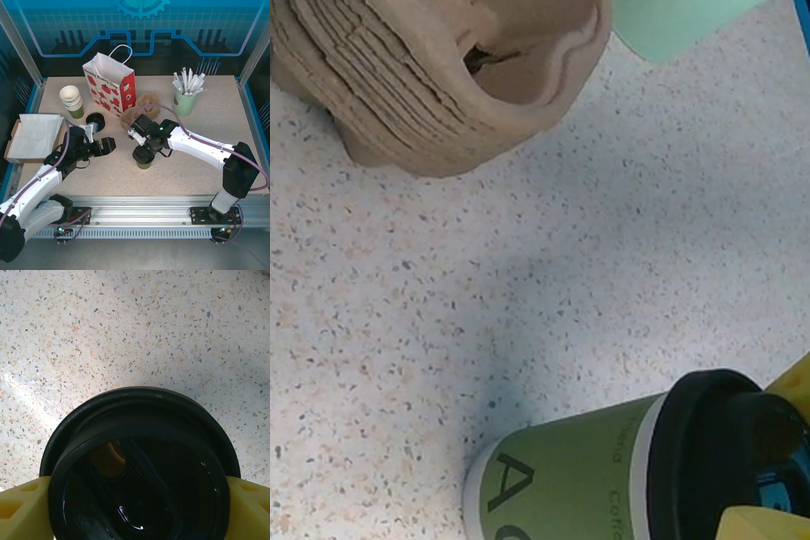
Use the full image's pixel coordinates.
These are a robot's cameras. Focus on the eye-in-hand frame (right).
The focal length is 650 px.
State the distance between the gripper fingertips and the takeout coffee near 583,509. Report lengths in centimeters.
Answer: 12.5
